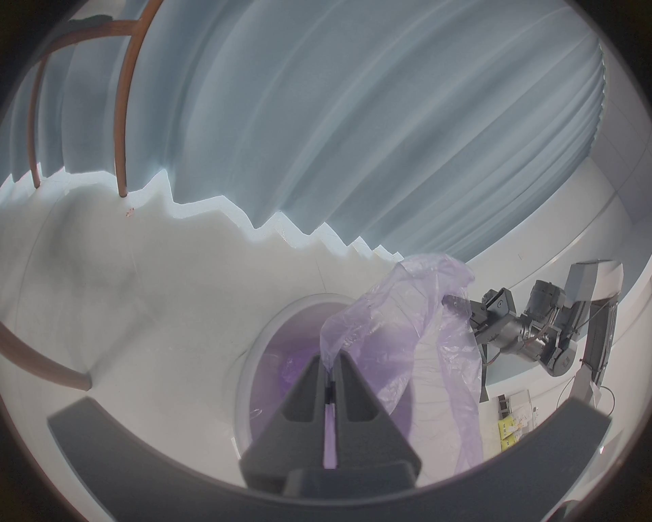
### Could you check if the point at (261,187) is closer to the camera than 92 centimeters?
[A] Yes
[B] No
[A]

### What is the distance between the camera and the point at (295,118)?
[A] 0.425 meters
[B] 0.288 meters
[B]

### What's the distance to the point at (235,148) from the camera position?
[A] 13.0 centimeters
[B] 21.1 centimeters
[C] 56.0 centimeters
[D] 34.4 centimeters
[D]

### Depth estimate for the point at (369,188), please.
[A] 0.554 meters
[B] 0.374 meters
[A]

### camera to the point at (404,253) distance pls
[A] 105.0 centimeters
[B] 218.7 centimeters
[A]

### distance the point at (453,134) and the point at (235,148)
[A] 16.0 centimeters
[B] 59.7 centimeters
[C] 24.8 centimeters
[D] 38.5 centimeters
[B]

